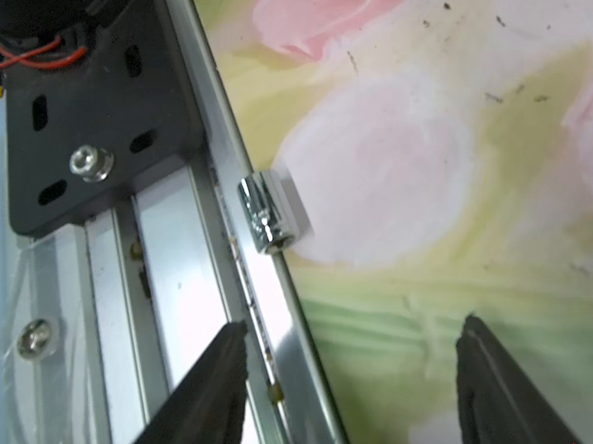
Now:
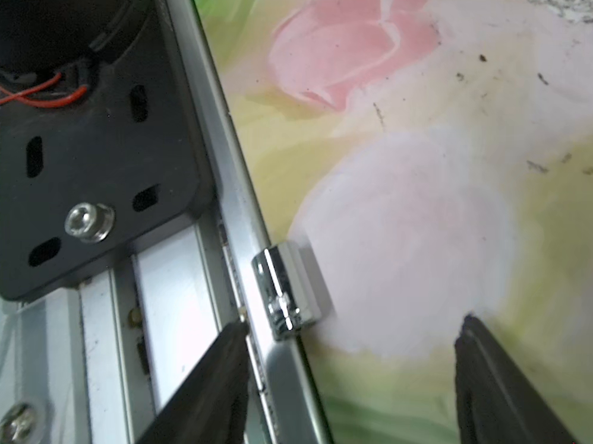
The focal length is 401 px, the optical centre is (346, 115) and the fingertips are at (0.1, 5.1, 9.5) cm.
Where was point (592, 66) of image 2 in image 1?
[545, 8]
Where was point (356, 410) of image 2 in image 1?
[332, 309]
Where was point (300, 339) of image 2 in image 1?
[282, 254]
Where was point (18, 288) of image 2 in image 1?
[30, 223]
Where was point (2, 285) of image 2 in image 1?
[15, 223]
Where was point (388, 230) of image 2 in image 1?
[360, 160]
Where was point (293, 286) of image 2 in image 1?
[275, 207]
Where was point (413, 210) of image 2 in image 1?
[383, 142]
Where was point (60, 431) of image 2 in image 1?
[72, 342]
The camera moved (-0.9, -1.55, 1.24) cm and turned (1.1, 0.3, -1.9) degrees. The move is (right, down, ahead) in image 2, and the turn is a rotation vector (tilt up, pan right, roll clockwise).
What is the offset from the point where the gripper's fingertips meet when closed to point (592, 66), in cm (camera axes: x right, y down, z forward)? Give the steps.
Same point in image 1: (545, 8)
Lens distortion: small
Corrected for the turn = (545, 8) rotated by (-1.1, -0.3, 1.9) degrees = (545, 23)
Shift in x = 545 - 592 = -47 px
Pixels from centre = 545 - 346 = 199 px
Depth = (focal length * move right - pixels from centre * move ahead) / shift = (401 * (-0.9) - 199 * 1.24) / (-47) = (-360.9 - 246.76) / (-47) = -607.66 / (-47) = 12.9 cm
Right of the camera = (x - centre x) * depth / focal length = (592 - 346) * 12.9 / 401 = 7.9 cm
Down from the camera = (y - centre y) * depth / focal length = (66 - 115) * 12.9 / 401 = -1.6 cm
Offset = (right, down, depth) - fingertips = (7.9, -1.6, 12.9) - (0.1, 5.1, 9.5) = (7.8, -6.7, 3.4) cm
Is that point where the fingertips would close? no
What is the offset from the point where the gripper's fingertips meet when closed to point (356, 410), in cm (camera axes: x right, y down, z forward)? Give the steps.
Same point in image 1: (332, 309)
Lens distortion: small
Corrected for the turn = (332, 309) rotated by (-1.1, -0.3, 1.9) degrees = (323, 318)
Shift in y = 318 - 410 = -92 px
Pixels from centre = 318 - 115 = 203 px
Depth = (focal length * move down - pixels from centre * move ahead) / shift = (401 * (-1.55) - 203 * 1.24) / (-92) = (-621.55 - 251.72) / (-92) = -873.27 / (-92) = 9.5 cm
Right of the camera: about 0.2 cm
Down from the camera: about 6.5 cm
Offset = (right, down, depth) - fingertips = (0.2, 6.5, 9.5) - (0.1, 5.1, 9.5) = (0.1, 1.4, 0.0) cm
Is that point where the fingertips would close? maybe
